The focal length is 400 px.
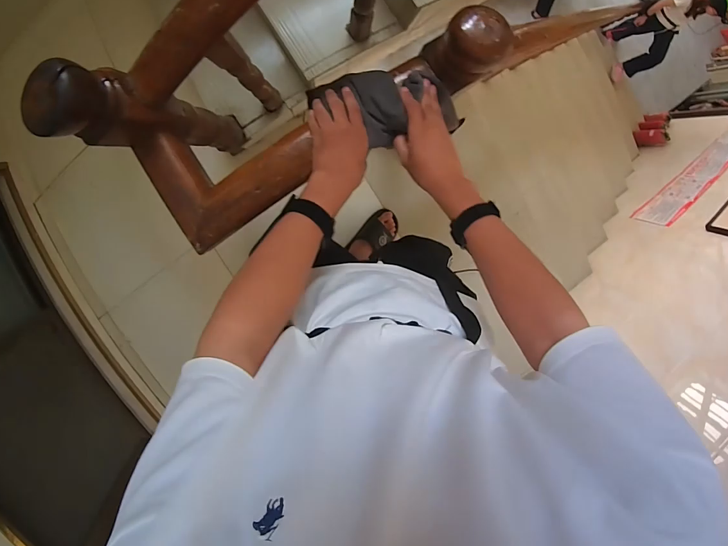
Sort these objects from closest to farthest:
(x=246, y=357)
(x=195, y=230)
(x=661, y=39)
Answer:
(x=246, y=357) < (x=195, y=230) < (x=661, y=39)

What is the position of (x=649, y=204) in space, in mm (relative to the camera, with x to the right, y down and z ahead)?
(1662, -363, 1833)

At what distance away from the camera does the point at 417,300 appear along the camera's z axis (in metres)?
0.492

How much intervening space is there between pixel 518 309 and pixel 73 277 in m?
1.606

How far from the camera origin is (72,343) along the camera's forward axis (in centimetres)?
129.0

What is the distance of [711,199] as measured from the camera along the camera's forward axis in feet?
4.595

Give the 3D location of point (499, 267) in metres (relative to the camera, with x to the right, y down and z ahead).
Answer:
(0.154, -0.004, 0.432)

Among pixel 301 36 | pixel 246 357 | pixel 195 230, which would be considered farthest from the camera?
pixel 301 36

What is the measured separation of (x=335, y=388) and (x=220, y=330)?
0.118 meters

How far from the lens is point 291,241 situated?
1.315ft

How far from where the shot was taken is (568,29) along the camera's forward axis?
33.01 inches

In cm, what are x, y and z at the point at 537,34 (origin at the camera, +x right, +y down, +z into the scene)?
(39.1, -53.0, 70.6)

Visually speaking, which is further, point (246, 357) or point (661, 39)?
point (661, 39)

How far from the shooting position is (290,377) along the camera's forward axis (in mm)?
318

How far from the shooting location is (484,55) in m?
0.419

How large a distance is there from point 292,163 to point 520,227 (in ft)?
4.073

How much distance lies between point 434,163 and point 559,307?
24.7 centimetres

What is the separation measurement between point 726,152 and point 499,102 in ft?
5.185

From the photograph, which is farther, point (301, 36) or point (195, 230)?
point (301, 36)

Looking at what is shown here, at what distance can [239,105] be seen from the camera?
3.358ft

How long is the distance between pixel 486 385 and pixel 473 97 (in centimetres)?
144.2

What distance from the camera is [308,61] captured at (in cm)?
88.2
